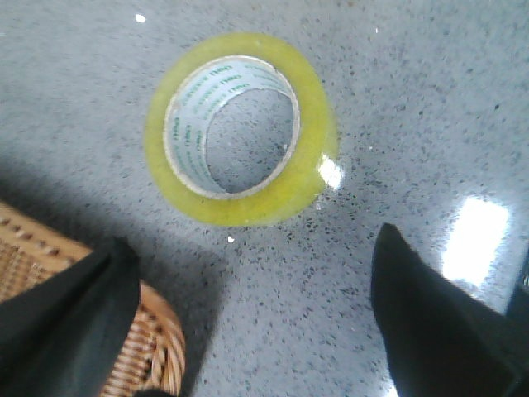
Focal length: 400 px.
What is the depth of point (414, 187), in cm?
23.6
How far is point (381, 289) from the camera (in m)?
0.11
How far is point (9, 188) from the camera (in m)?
0.33
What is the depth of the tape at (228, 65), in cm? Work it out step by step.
Actual span ≈ 10.9 cm
Edge pixels: (240, 33), (240, 225)
Span in pixels = 225 - 33 = 192 px
Distance from the camera = focal length * actual span / span in pixels = 400 * 10.9 / 192 = 22.7 cm
